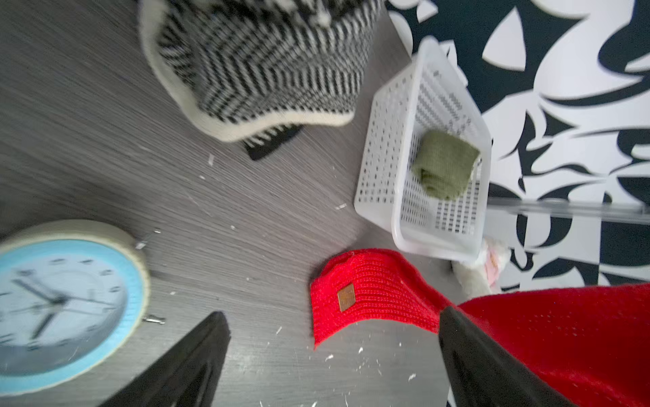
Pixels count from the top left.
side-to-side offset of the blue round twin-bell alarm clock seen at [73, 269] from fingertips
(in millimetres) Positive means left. 154
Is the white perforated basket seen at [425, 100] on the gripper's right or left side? right
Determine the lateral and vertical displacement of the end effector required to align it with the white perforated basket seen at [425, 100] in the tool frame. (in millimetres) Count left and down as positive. [-163, -50]
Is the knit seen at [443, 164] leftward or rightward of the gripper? right
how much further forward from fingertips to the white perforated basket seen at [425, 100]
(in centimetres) 34.9
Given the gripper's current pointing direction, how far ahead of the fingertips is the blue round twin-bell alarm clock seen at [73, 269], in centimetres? 4.2
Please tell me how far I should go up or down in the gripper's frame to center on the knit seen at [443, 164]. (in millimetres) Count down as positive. 58
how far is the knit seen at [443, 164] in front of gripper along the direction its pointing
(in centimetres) 35.6
